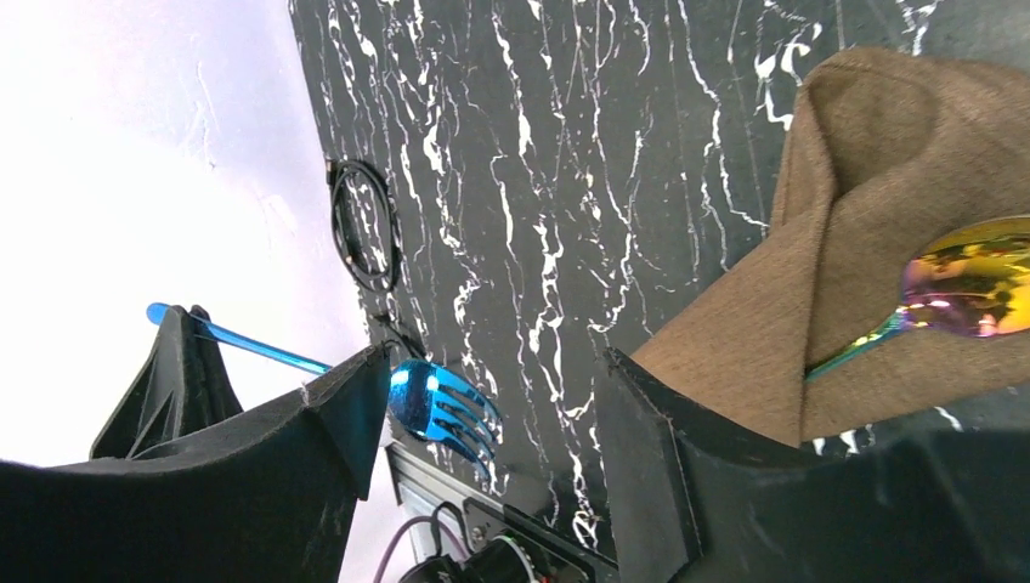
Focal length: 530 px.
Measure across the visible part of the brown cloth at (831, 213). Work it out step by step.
Real size ≈ 16.9 cm
Endpoints: (831, 58), (831, 434)
Size in pixels = 434 − 58 = 376 px
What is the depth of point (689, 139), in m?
0.282
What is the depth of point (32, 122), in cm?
50.4
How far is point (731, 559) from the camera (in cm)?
6.1
